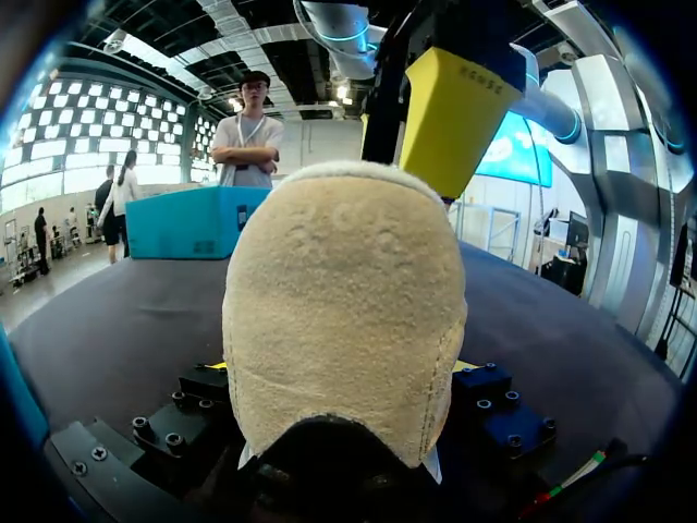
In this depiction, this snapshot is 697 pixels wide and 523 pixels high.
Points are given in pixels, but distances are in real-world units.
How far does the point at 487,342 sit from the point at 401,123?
0.194 metres

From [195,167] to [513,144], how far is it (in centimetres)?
707.2

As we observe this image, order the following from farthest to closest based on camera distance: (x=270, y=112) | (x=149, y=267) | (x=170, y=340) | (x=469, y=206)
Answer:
(x=270, y=112), (x=469, y=206), (x=149, y=267), (x=170, y=340)

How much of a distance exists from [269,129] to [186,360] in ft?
4.507

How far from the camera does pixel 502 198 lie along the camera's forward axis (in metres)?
2.724

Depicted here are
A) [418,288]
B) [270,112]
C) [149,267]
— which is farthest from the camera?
[270,112]

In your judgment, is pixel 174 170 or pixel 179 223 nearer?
pixel 179 223

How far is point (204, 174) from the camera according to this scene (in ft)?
17.348

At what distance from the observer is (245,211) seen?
0.494m

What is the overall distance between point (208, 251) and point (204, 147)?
707.9cm

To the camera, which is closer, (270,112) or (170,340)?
(170,340)

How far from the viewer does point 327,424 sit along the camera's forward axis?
43mm

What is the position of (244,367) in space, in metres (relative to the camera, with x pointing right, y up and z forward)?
(-0.026, -0.025, 0.050)

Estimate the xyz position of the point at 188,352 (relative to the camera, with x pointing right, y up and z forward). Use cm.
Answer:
(-12.7, -6.9, 14.4)

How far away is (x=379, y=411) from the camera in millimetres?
46

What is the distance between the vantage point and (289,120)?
5.300 m

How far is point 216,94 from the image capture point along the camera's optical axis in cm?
406.2

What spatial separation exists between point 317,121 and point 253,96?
208.01 inches

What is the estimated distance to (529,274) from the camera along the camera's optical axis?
382mm

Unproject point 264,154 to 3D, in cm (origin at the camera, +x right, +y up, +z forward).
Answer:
(-45.5, 62.1, 110.7)

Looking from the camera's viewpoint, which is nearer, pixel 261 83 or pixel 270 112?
pixel 261 83

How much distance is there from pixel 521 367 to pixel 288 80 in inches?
227.38

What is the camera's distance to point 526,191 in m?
2.346
